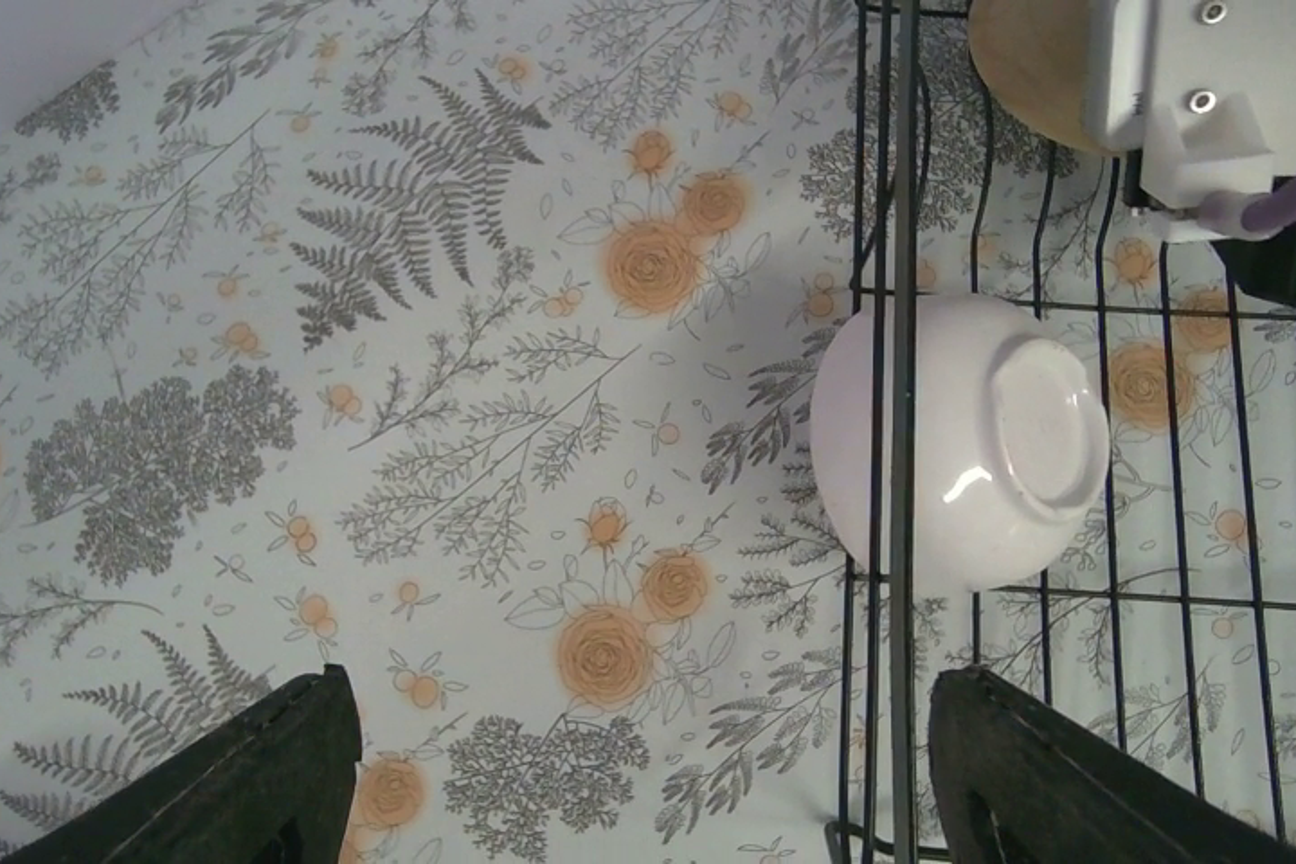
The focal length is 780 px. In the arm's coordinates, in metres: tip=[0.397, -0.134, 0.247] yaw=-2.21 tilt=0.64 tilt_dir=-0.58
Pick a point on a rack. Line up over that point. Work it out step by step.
Rack: pixel (872, 828)
Going straight down, the gripper lands at: (665, 623)
Offset right in the picture: about 0.080 m
Offset up in the picture: about -0.079 m
Picture right, in the arm's axes = (cos(yaw), sin(yaw)) = (cos(-2.21), sin(-2.21)) = (-0.597, -0.803)
Picture up, in the arm's axes = (-sin(yaw), cos(yaw)) = (0.803, -0.597)
Move = offset right * picture right + offset up * picture up = 0.080 * (-0.597, -0.803) + (-0.079) * (0.803, -0.597) = (-0.111, -0.017) m
Target = tip + move = (0.397, -0.134) + (-0.111, -0.017) = (0.286, -0.151) m
Distance to move = sqrt((-0.111)^2 + (-0.017)^2) = 0.112 m
Lined up before moving (within 0.02 m)? 0.112 >= 0.02, so no
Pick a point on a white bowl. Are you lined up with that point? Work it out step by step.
White bowl: pixel (1010, 463)
Going straight down, the gripper lands at: (665, 623)
Offset right in the picture: about 0.108 m
Offset up in the picture: about 0.052 m
Picture right, in the arm's axes = (cos(yaw), sin(yaw)) = (cos(-2.21), sin(-2.21)) = (-0.597, -0.803)
Picture up, in the arm's axes = (-sin(yaw), cos(yaw)) = (0.803, -0.597)
Move = offset right * picture right + offset up * picture up = 0.108 * (-0.597, -0.803) + 0.052 * (0.803, -0.597) = (-0.023, -0.118) m
Target = tip + move = (0.397, -0.134) + (-0.023, -0.118) = (0.374, -0.252) m
Distance to move = sqrt((-0.023)^2 + (-0.118)^2) = 0.120 m
Lined up (within 0.02 m)? 0.120 >= 0.02, so no
